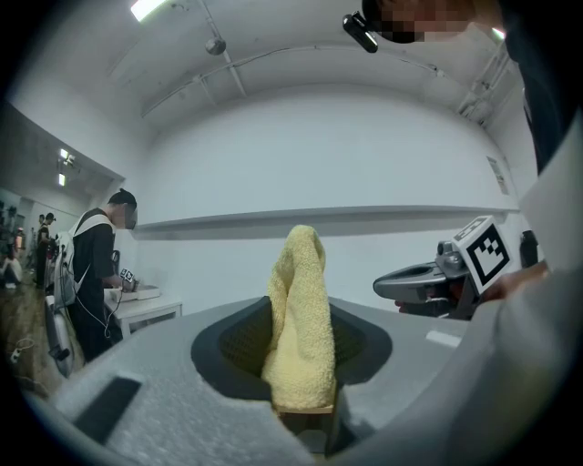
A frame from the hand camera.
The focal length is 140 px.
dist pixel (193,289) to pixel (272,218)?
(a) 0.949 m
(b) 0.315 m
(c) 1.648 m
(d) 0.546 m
a
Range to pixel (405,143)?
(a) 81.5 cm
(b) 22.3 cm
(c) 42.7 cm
a
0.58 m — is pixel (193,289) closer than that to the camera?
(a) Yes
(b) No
b
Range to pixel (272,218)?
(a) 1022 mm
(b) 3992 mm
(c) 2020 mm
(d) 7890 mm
a
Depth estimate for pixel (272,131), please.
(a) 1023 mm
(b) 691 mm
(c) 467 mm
a
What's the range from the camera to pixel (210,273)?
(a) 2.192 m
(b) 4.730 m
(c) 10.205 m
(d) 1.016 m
d
